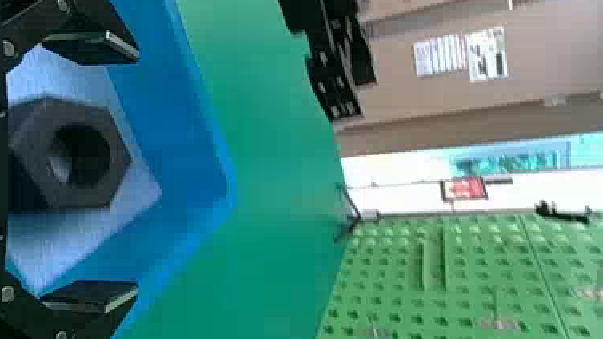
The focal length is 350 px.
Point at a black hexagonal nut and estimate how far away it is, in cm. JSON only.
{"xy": [67, 152], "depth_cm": 30.3}
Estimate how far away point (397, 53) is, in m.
2.290
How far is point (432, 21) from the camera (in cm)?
226.0
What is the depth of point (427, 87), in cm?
229.5
